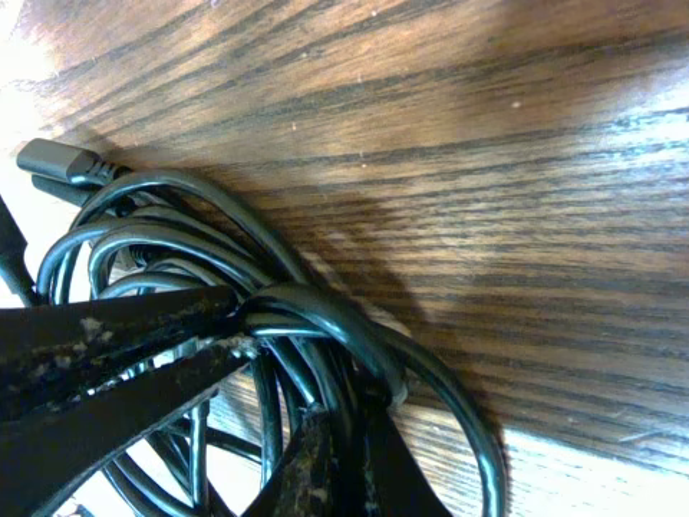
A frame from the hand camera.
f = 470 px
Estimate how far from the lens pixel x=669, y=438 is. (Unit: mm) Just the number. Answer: 67
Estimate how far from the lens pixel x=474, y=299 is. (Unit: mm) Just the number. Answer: 78
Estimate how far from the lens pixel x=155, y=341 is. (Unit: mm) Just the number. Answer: 78
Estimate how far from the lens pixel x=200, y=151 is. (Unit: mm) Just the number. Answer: 108
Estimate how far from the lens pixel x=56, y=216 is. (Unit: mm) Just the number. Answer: 183
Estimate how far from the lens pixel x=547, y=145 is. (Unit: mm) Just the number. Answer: 59
